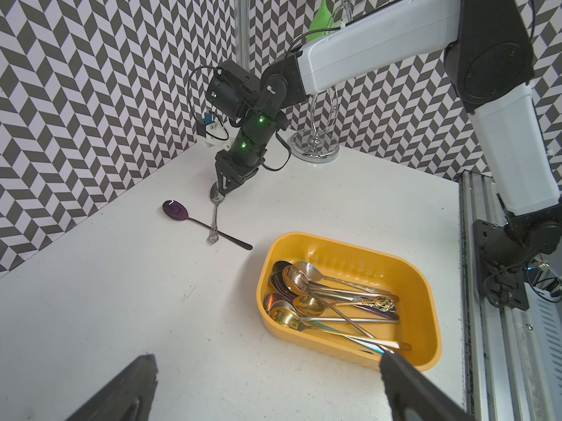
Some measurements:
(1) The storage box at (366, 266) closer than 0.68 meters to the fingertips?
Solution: yes
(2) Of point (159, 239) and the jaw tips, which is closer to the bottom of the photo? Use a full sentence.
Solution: The jaw tips are closer to the bottom edge than point (159, 239).
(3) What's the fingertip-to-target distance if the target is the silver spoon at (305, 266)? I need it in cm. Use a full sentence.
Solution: The gap between the jaw tips and the silver spoon at (305, 266) is about 32.7 centimeters.
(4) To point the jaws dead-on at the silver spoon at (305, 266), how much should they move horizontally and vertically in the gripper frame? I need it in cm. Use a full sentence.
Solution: Aligning the claw with the silver spoon at (305, 266) in the gripper's frame takes 9.3 centimeters right and 16.0 centimeters down.
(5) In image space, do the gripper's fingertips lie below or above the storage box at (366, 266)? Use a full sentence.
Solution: In the photo, the gripper's fingertips are below the storage box at (366, 266).
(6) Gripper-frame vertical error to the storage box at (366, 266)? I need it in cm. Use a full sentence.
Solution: The gripper's vertical error to the storage box at (366, 266), expressed in its own frame, is 16.1 centimeters down.
